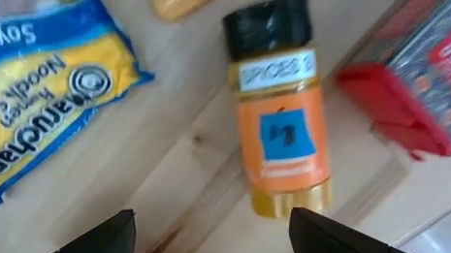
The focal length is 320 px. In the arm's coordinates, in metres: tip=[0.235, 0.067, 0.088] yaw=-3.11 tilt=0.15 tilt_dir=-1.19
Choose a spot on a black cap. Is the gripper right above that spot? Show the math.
Black cap: at (266, 27)
Spot straight below the gripper: (215, 168)
Error right in the image ~ 0.021 m
Error up in the image ~ 0.076 m
Image right, in the arm's axes = (cos(yaw), sin(yaw)) = (cos(-3.11), sin(-3.11)) = (-1.000, -0.032)
Image up, in the arm's axes = (-sin(yaw), cos(yaw)) = (0.032, -1.000)
Move = error right * image right + error up * image up = 0.021 * (-1.000, -0.032) + 0.076 * (0.032, -1.000) = (-0.019, -0.077) m
New position = tip + move = (0.235, 0.067) + (-0.019, -0.077) = (0.216, -0.010) m
Distance to move = sqrt((-0.019)**2 + (-0.077)**2) = 0.079 m
Lined up (within 0.02 m)? 0.079 >= 0.02, so no
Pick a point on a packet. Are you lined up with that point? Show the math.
Packet: at (5, 71)
Spot straight below the gripper: (215, 168)
Error right in the image ~ -0.111 m
Error up in the image ~ 0.059 m
Image right, in the arm's axes = (cos(yaw), sin(yaw)) = (cos(-3.11), sin(-3.11)) = (-1.000, -0.032)
Image up, in the arm's axes = (-sin(yaw), cos(yaw)) = (0.032, -1.000)
Move = error right * image right + error up * image up = -0.111 * (-1.000, -0.032) + 0.059 * (0.032, -1.000) = (0.113, -0.055) m
New position = tip + move = (0.235, 0.067) + (0.113, -0.055) = (0.348, 0.012) m
Distance to move = sqrt(0.113**2 + (-0.055)**2) = 0.126 m
Lined up (within 0.02 m)? 0.126 >= 0.02, so no
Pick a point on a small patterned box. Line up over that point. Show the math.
Small patterned box: at (421, 78)
Spot straight below the gripper: (215, 168)
Error right in the image ~ 0.095 m
Error up in the image ~ 0.054 m
Image right, in the arm's axes = (cos(yaw), sin(yaw)) = (cos(-3.11), sin(-3.11)) = (-1.000, -0.032)
Image up, in the arm's axes = (-sin(yaw), cos(yaw)) = (0.032, -1.000)
Move = error right * image right + error up * image up = 0.095 * (-1.000, -0.032) + 0.054 * (0.032, -1.000) = (-0.093, -0.057) m
New position = tip + move = (0.235, 0.067) + (-0.093, -0.057) = (0.142, 0.010) m
Distance to move = sqrt((-0.093)**2 + (-0.057)**2) = 0.109 m
Lined up before moving (within 0.02 m)? 0.109 >= 0.02, so no
